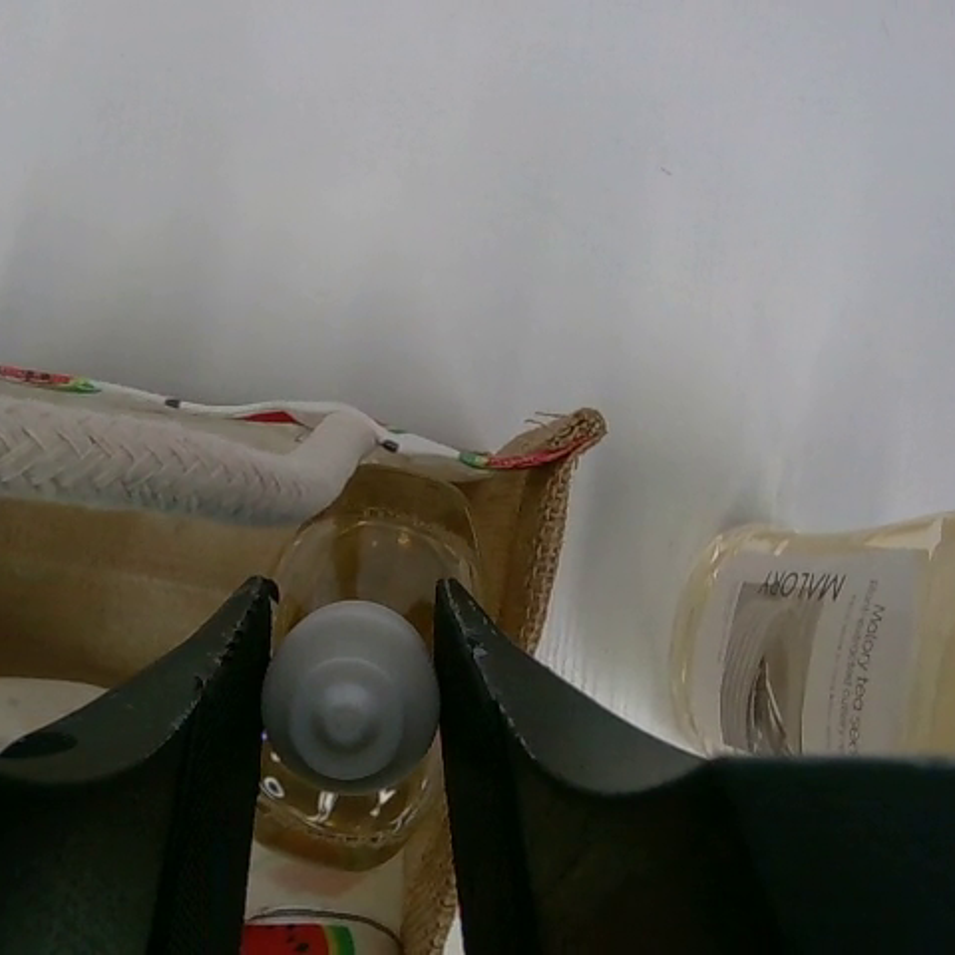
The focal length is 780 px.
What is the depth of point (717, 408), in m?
0.31
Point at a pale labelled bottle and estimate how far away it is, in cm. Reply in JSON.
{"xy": [820, 645], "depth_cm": 20.6}
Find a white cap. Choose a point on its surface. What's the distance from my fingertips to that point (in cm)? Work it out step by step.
Where the fingertips would meet: pixel (352, 590), depth ≈ 14.9 cm
White cap: pixel (353, 691), depth ≈ 11.6 cm
Forward = object depth - fingertip depth = 11.6 - 14.9 = -3.3 cm
Right of the fingertips ≈ 0.1 cm
Down from the fingertips ≈ 1.1 cm
Straight-line distance = √(forward² + right² + down²) = √((-3.3)² + 0.1² + 1.1²) = 3.5 cm
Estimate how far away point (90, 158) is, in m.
0.32
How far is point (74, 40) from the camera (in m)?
0.32
